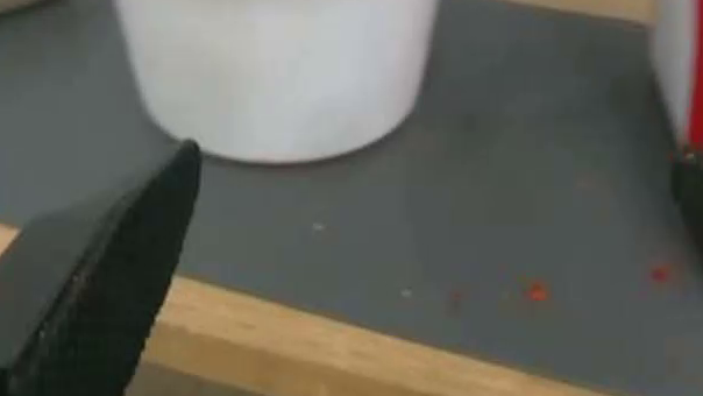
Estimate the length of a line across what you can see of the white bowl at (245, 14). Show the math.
Actual size ≈ 18.3 cm
Edges: (116, 8), (433, 24)
Size in pixels = √((433 − 116)² + (24 − 8)²) = 317 px
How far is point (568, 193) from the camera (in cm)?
33.3
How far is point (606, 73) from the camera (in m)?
0.466
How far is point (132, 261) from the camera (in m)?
0.092
